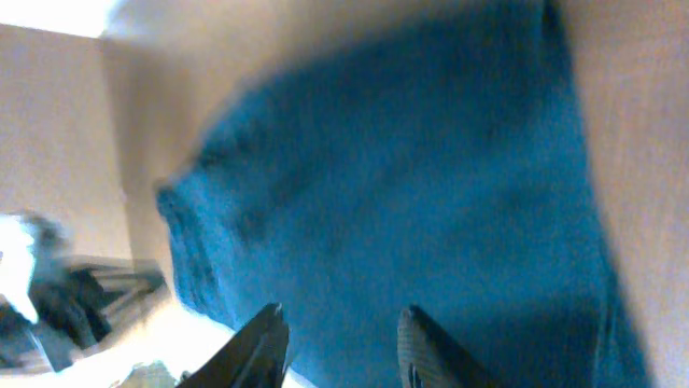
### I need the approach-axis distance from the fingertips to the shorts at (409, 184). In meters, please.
0.140 metres

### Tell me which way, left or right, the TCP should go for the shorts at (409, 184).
right

